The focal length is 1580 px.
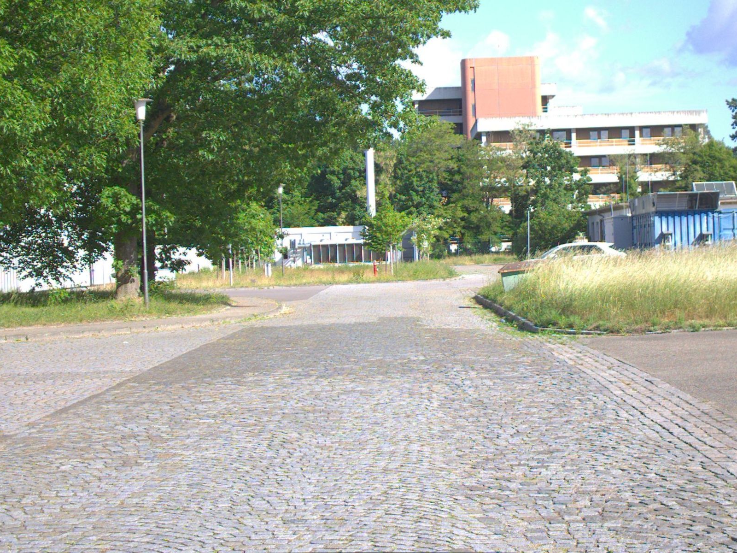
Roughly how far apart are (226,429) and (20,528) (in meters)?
4.68

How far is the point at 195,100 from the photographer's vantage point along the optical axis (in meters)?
42.6

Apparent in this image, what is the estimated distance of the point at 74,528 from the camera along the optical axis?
890 cm

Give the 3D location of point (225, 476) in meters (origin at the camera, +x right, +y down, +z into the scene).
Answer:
(-0.98, 1.37, 10.90)

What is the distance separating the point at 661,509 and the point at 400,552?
194cm

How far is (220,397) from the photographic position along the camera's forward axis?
16587 mm

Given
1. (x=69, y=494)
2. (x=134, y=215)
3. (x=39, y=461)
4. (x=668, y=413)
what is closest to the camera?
(x=69, y=494)

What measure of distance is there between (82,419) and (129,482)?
14.2 ft

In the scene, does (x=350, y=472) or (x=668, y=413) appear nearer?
(x=350, y=472)

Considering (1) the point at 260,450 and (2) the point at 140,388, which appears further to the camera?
(2) the point at 140,388

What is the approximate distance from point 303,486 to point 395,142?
1326 inches

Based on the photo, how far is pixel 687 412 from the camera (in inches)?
576

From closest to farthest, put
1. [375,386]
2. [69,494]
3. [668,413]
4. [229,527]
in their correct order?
[229,527] → [69,494] → [668,413] → [375,386]

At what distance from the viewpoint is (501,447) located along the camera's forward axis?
12295 millimetres

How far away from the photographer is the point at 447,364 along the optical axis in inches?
841

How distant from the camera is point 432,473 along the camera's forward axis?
10.9m

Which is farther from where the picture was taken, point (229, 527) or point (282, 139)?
point (282, 139)

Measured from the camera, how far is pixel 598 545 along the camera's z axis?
8.30 metres

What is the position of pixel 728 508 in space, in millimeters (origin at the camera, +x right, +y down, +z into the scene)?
(2087, 1339, 9148)

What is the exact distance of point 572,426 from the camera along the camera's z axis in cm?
1357

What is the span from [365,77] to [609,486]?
3368cm

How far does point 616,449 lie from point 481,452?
103 centimetres

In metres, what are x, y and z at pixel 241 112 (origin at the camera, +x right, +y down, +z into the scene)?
(-4.20, -5.38, 52.14)
